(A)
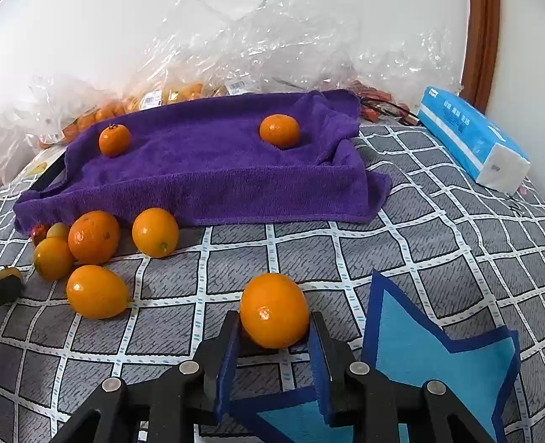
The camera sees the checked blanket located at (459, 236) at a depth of 0.140 m.
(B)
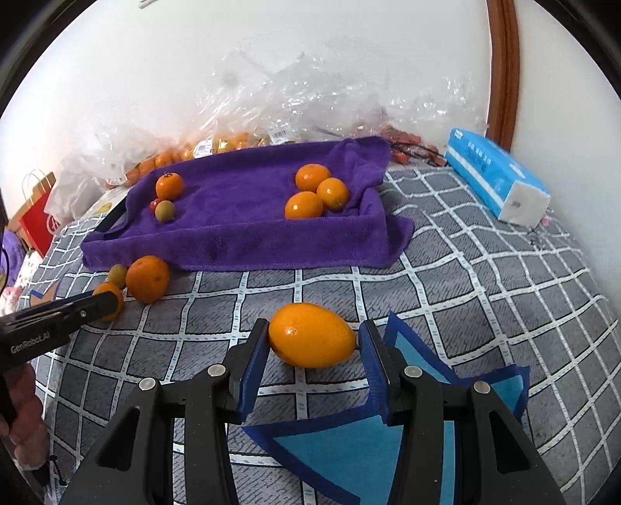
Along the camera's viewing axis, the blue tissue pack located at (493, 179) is 0.200 m out.
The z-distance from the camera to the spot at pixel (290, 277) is 0.176 m.
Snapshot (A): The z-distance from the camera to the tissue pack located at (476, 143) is 0.201 m.
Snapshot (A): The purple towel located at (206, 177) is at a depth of 0.161 m.
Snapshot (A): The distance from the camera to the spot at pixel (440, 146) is 0.248 m.
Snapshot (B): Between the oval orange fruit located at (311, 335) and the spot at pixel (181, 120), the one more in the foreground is the oval orange fruit located at (311, 335).
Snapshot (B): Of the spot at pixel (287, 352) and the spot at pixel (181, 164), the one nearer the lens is the spot at pixel (287, 352).
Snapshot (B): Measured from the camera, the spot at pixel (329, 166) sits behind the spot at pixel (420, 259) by 0.111 m.
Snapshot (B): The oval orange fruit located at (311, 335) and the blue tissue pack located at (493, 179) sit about 0.257 m from each other.
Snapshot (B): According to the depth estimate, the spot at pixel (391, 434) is 0.090 m from the camera.
